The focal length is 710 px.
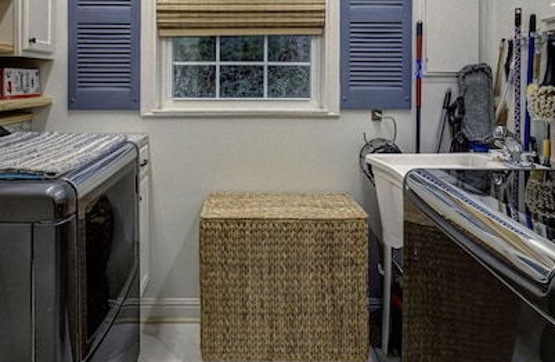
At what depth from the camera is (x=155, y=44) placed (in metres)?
3.61

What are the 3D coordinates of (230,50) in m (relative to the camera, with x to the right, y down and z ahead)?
(-0.25, -0.69, 3.78)

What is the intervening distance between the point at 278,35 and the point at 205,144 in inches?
26.5

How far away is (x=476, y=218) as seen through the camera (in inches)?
54.4

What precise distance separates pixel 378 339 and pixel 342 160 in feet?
3.03

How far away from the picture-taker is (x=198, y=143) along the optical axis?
366 cm

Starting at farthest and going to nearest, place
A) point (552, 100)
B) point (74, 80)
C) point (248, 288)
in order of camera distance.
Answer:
point (74, 80) → point (248, 288) → point (552, 100)

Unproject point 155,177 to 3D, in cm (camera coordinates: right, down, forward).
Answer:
(-63, -2, 366)

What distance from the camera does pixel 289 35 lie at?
12.0 feet

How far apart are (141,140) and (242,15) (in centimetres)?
82

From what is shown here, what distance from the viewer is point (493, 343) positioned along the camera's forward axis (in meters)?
1.26

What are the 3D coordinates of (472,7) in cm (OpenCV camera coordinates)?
(97, -86, 359)

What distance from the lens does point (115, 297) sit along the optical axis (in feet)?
7.77

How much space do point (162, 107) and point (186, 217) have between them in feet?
1.93

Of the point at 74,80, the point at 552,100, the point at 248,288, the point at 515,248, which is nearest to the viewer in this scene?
the point at 515,248

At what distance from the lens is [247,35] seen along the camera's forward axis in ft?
11.9

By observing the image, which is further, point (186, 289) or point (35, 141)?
point (186, 289)

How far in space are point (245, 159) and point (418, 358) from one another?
1950 millimetres

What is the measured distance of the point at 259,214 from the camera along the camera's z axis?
9.94ft

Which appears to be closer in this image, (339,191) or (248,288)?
(248,288)

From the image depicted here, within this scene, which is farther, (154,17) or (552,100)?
(154,17)

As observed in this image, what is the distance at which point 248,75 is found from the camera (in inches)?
150

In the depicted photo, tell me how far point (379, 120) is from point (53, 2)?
5.58 ft
